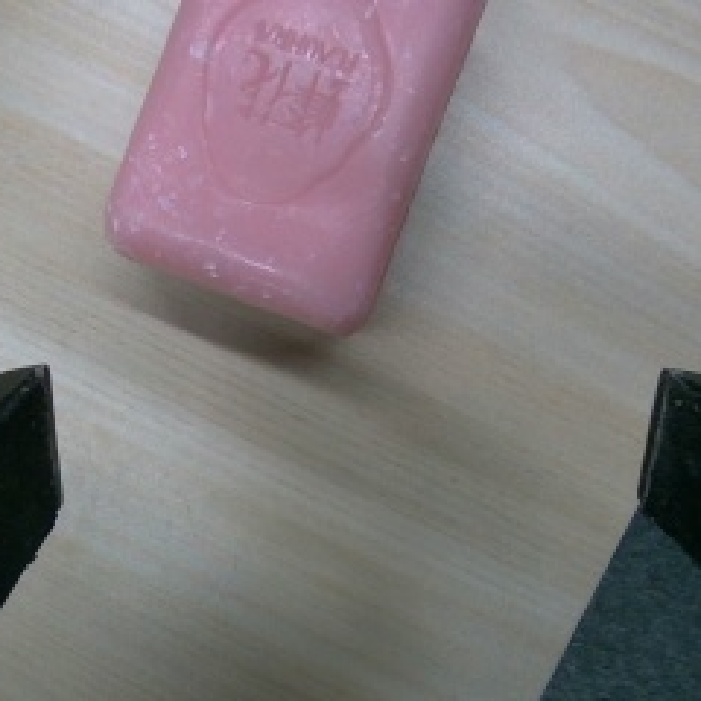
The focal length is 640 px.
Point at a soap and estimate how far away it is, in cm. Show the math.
Pixel: (299, 147)
Edges: (156, 74), (419, 172)
Apparent size = √((419 - 156)² + (172 - 74)²) = 281 px
Physical size ≈ 5.1 cm
Distance from the camera = focal length · physical size / apparent size = 640 · 5.1 / 281 = 11.6 cm
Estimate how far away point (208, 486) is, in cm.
14.6
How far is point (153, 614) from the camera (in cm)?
14.7
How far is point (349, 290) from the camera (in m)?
0.12
